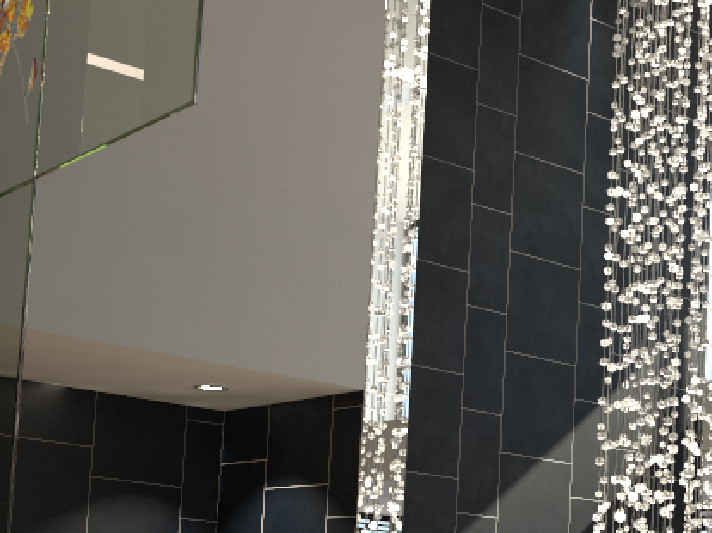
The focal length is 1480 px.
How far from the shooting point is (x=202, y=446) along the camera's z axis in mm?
8362

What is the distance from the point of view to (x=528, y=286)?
8.34 meters

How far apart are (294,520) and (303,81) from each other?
2246 mm

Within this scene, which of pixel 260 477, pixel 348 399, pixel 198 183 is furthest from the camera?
pixel 260 477

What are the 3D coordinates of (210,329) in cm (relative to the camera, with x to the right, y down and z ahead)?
(-68, 30, 699)

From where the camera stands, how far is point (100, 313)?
664cm

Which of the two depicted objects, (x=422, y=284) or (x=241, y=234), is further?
(x=422, y=284)

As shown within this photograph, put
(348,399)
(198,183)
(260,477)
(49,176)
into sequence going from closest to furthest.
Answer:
(49,176), (198,183), (348,399), (260,477)

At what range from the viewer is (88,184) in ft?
22.0

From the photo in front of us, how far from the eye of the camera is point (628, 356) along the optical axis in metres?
7.31

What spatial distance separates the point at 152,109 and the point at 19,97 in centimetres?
44

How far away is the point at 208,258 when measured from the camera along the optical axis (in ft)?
23.1

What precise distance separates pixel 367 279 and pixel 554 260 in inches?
54.0

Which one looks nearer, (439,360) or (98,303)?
(98,303)

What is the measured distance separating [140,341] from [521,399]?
2413 mm

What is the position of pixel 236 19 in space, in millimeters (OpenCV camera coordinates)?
(-580, -1166, 7378)

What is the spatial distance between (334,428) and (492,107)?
2028 mm

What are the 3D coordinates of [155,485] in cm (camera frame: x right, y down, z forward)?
(-111, 121, 813)

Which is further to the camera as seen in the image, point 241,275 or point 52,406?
point 52,406

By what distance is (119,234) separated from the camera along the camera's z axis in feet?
22.2

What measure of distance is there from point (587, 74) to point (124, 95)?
7080mm

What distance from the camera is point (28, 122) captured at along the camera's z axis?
230 cm

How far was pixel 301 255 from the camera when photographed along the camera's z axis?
7.39 metres
